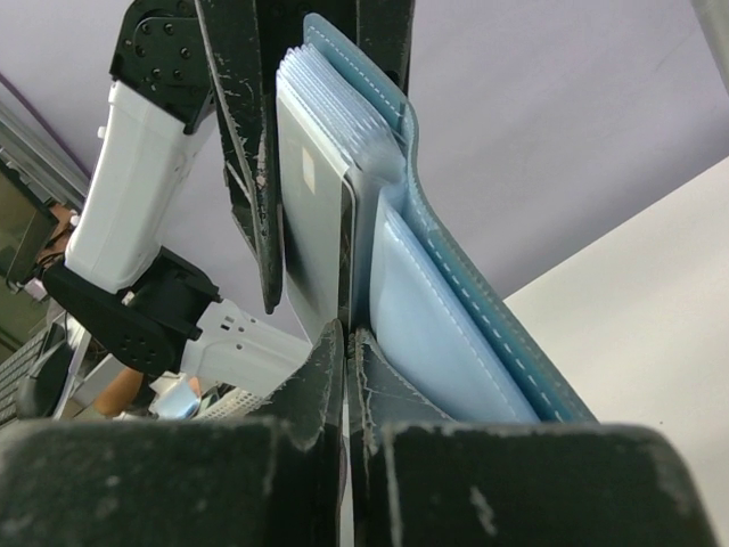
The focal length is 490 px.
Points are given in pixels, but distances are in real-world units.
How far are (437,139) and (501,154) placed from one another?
0.294 ft

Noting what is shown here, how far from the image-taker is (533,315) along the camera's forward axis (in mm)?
658

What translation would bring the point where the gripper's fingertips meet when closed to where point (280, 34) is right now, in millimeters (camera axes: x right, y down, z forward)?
(-26, -107, 35)

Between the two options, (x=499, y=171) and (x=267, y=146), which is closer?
(x=267, y=146)

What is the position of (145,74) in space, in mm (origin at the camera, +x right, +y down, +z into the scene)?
(-127, -115, 281)

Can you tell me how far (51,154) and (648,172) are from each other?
2.664 ft

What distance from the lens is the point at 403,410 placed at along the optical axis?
0.082 meters

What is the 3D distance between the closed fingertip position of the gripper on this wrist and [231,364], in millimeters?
302

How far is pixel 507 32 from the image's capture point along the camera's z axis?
23.66 inches

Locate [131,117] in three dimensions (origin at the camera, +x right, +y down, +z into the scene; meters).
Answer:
(-0.145, -0.097, 0.302)

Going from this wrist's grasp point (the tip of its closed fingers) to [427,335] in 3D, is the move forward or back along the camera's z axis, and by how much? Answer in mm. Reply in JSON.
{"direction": "back", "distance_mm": 43}

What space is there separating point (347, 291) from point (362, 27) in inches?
4.10

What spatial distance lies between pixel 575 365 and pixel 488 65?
377mm

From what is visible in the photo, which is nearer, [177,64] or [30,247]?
[177,64]

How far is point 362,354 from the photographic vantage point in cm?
11.2

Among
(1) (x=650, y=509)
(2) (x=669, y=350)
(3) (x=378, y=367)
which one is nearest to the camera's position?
(1) (x=650, y=509)

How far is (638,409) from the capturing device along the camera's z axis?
465 millimetres

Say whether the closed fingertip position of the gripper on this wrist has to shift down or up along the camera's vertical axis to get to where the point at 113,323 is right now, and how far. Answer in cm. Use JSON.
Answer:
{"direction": "down", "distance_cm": 2.3}

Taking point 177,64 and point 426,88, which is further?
point 426,88

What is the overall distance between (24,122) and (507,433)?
0.788m

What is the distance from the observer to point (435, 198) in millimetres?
701

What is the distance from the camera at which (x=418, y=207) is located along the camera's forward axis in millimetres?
112

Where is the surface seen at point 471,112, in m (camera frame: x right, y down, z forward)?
(0.139, -0.210, 0.646)

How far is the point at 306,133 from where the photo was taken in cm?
12.5

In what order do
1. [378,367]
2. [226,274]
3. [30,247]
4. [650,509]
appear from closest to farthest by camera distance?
[650,509]
[378,367]
[30,247]
[226,274]

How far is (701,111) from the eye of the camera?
0.642 m

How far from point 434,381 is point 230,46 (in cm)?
13.7
